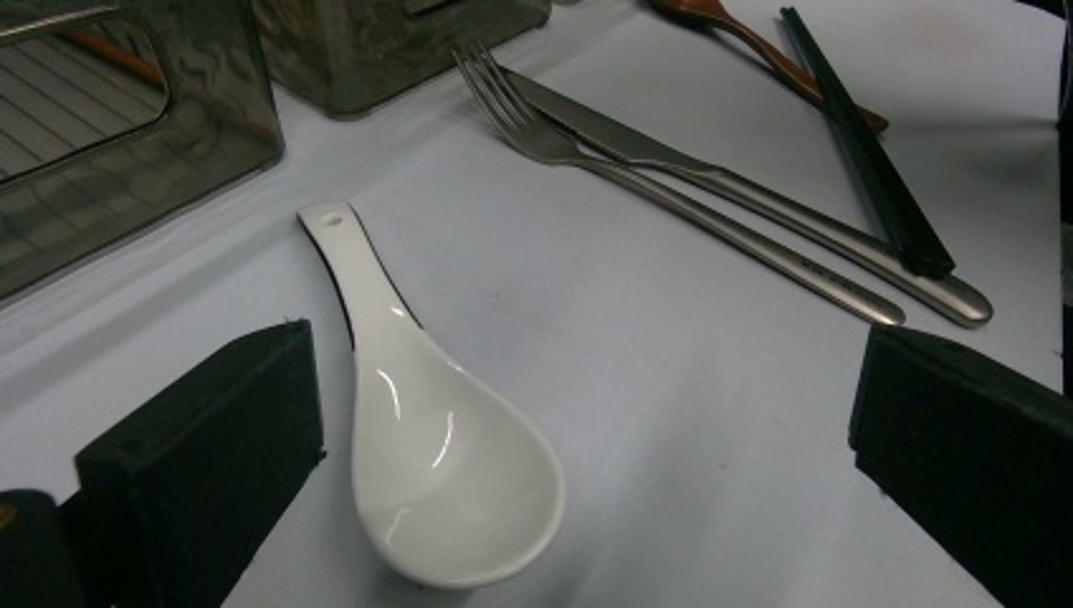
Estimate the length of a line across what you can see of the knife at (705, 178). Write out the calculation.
True span ≈ 19.6 cm
Endpoints: (520, 90), (988, 315)
Span in pixels = √((988 - 520)² + (315 - 90)²) = 519 px
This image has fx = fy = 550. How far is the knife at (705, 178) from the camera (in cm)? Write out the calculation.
Distance from the camera = focal length × true span / span in pixels = 550 × 19.6 / 519 = 20.8 cm
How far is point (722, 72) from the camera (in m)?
0.290
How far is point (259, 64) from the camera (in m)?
0.174
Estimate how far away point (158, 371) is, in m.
0.142
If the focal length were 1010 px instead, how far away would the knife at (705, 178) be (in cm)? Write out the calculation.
Distance from the camera = focal length × true span / span in pixels = 1010 × 19.6 / 519 = 38.1 cm
